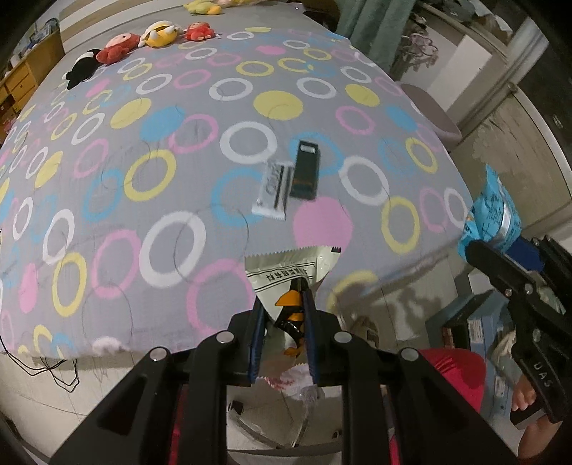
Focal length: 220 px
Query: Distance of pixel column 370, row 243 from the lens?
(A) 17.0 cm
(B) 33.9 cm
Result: B
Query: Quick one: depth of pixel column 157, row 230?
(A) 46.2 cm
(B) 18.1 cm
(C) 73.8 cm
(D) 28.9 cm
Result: D
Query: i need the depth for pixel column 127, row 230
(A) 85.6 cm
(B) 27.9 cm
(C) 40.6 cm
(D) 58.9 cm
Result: B
